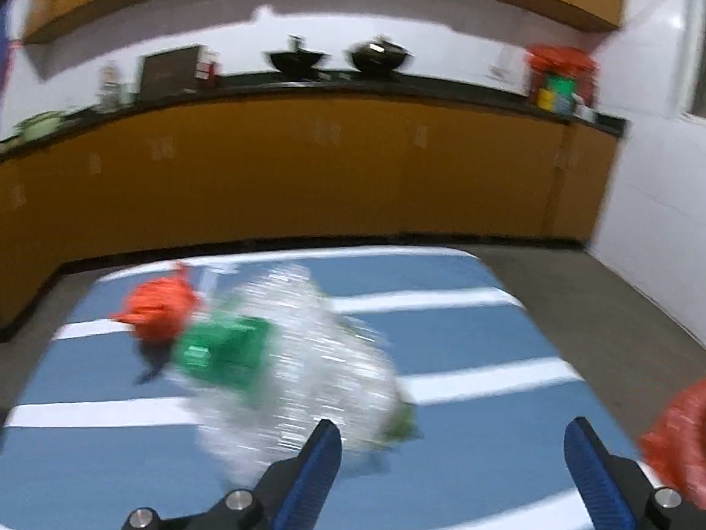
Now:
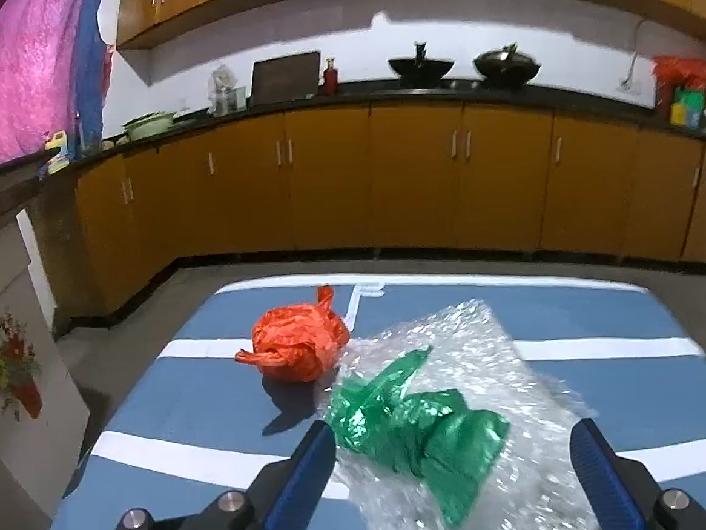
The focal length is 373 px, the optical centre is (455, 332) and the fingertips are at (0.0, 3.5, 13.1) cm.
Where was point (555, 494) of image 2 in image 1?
[333, 395]
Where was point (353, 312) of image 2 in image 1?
[208, 285]
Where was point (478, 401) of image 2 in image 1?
[280, 330]
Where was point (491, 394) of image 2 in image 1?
[292, 326]
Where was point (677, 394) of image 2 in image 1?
[479, 332]
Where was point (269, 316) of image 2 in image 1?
[136, 290]
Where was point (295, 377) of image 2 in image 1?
[156, 334]
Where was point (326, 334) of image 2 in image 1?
[178, 297]
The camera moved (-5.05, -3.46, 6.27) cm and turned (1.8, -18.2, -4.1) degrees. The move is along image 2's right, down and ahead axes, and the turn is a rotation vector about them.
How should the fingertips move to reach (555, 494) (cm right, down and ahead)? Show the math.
Match in image 1: (333, 395)
Lens distortion: too large to triangulate
Depth by eye ≈ 15.4 cm
Right of the camera ≈ 4.6 cm
Down from the camera ≈ 7.4 cm
Offset = (right, down, depth) − fingertips = (4.6, 7.4, 15.4) − (0.0, 3.5, 13.1) = (4.6, 3.9, 2.3) cm
Is that point where the fingertips would close? no
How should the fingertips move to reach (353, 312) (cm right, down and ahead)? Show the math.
Match in image 1: (208, 285)
Lens distortion: too large to triangulate
Depth by eye ≈ 35.4 cm
Right of the camera ≈ -10.0 cm
Down from the camera ≈ -2.0 cm
Offset = (right, down, depth) − fingertips = (-10.0, -2.0, 35.4) − (0.0, 3.5, 13.1) = (-10.0, -5.5, 22.3) cm
Is that point where the fingertips would close? no
